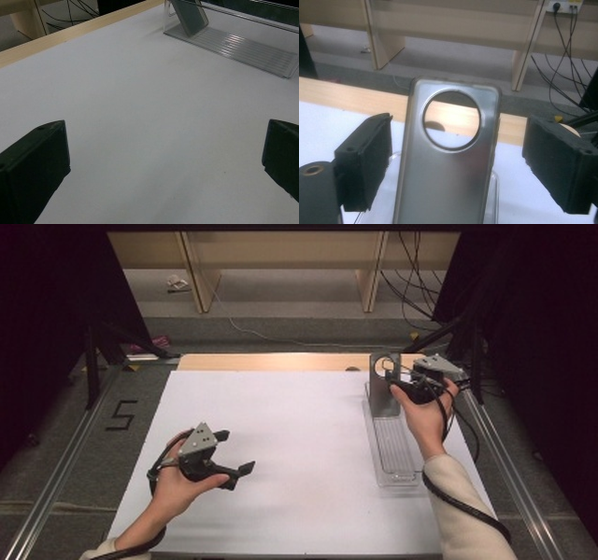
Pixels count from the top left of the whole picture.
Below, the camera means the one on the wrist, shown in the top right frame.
What depth does the camera see point (505, 116) at (centimeters)? Leave out the unit. 36.6
is point (360, 204) more distant from the lens than the grey phone case at (447, 168)
(yes/no) no
Find the distance between point (597, 38) and the camera. Measure in centimeters. Leave out the unit. 128.1
Where along the depth axis is point (380, 28), counting from the camera (centimeters)? Leave out the unit. 155.2
I want to know how far point (396, 78) is from the camera. Measure in centimeters. Leave out the unit. 169.5
